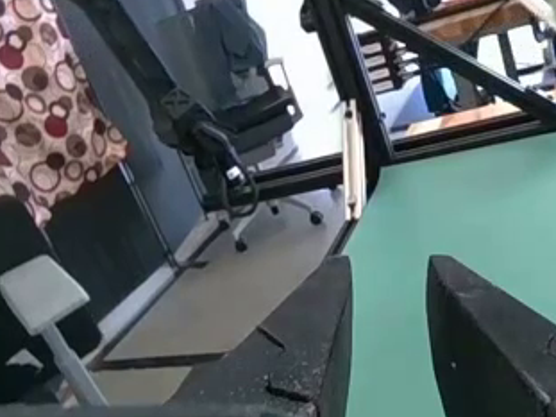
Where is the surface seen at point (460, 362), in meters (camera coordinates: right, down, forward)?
(0.027, 0.023, 0.083)

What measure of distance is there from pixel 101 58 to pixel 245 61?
533mm

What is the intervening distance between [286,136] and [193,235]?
0.599m

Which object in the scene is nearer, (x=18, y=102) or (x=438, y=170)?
(x=438, y=170)

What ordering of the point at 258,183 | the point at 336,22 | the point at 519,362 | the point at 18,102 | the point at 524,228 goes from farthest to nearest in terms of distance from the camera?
1. the point at 18,102
2. the point at 258,183
3. the point at 336,22
4. the point at 524,228
5. the point at 519,362

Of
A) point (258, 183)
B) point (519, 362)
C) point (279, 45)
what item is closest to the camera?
point (519, 362)

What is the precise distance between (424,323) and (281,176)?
15.74 inches

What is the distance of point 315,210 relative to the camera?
2499 mm

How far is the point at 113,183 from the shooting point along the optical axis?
2.247 meters

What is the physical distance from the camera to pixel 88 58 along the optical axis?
2179 millimetres

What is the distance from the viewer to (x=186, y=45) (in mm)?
2282

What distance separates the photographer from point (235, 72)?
2369 millimetres

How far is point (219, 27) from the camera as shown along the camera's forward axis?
2279mm

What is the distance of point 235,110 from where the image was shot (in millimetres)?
2347

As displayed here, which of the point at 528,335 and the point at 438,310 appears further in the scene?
the point at 438,310

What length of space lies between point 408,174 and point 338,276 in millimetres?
627

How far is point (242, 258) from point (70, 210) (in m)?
0.650

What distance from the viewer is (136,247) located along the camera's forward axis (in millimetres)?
2308

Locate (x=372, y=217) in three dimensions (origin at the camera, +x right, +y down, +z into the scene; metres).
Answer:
(0.105, 0.010, 0.630)

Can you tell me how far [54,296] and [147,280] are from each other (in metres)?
1.528

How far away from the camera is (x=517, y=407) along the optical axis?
64 mm

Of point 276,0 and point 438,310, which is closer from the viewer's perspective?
point 438,310

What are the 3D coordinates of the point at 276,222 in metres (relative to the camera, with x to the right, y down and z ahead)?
(0.000, 0.060, 2.546)
